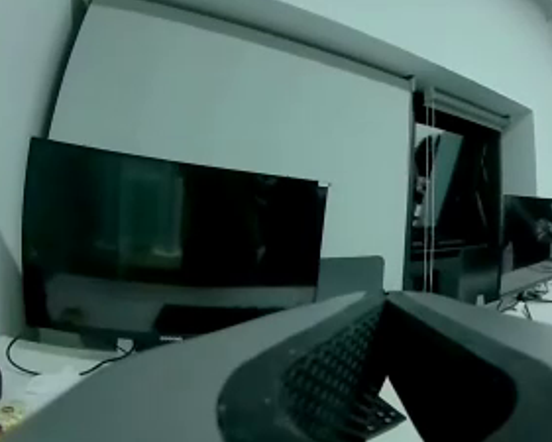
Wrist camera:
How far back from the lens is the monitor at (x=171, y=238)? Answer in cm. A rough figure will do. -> 65 centimeters
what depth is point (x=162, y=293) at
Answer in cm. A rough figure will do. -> 66 centimeters
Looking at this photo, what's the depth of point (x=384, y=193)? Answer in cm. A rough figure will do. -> 114 centimeters
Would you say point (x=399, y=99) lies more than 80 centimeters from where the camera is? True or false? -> true
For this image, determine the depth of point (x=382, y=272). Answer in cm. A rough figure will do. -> 91 centimeters
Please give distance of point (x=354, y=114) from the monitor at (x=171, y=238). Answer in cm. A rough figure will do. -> 80 centimeters
